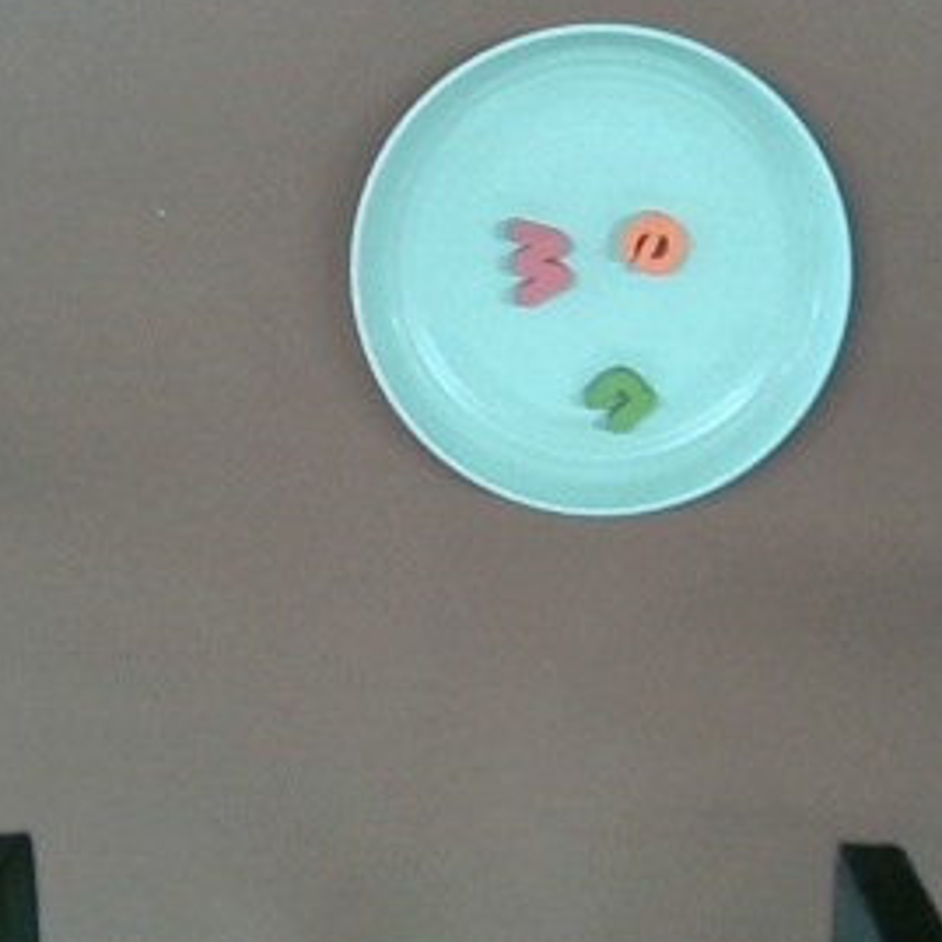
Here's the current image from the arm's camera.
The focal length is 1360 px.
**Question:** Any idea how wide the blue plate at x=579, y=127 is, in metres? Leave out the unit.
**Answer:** 0.197

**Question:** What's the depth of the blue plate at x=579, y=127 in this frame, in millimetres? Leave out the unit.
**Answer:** 541

